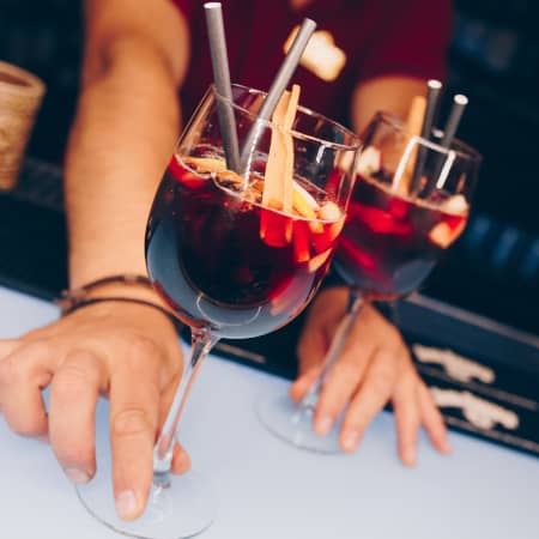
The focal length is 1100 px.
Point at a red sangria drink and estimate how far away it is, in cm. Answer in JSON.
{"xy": [389, 240], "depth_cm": 65.9}
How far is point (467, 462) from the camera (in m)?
0.684
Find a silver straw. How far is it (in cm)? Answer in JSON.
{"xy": [277, 89], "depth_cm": 50.4}
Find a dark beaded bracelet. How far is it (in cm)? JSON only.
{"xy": [126, 279], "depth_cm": 66.7}
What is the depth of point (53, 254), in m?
0.741
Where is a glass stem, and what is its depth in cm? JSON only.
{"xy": [179, 405], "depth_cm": 55.2}
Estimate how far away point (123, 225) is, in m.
0.717
